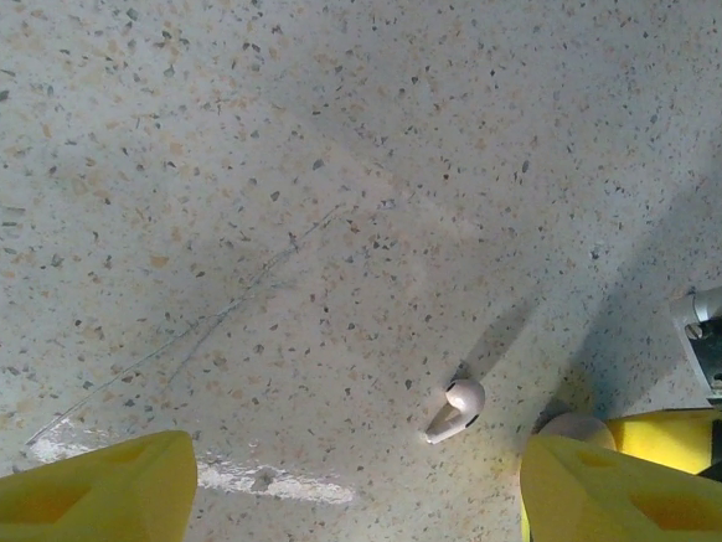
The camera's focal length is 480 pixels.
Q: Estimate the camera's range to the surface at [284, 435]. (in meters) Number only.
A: 0.181
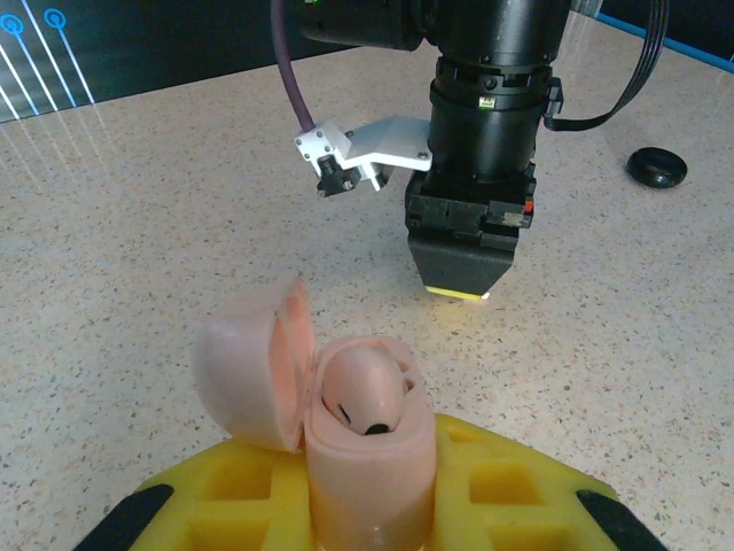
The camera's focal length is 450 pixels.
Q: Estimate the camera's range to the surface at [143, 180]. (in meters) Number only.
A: 0.401
